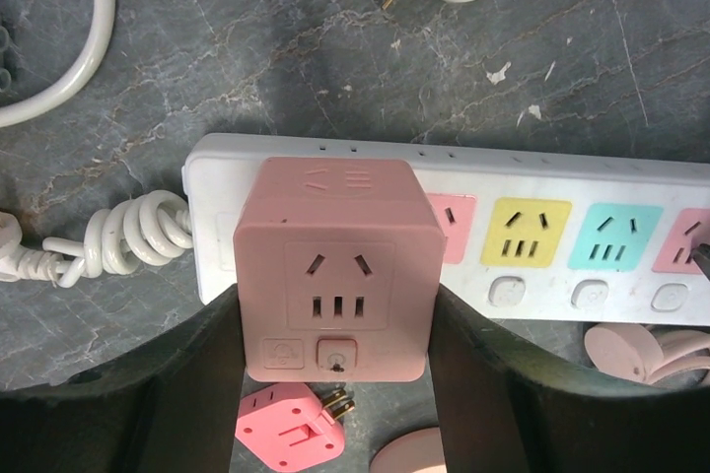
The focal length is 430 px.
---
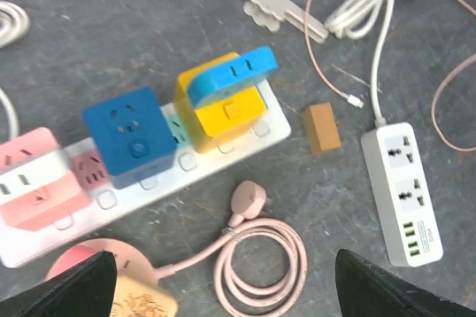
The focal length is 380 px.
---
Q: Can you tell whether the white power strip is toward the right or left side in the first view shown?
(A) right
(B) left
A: (A) right
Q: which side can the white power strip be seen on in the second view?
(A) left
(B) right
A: (B) right
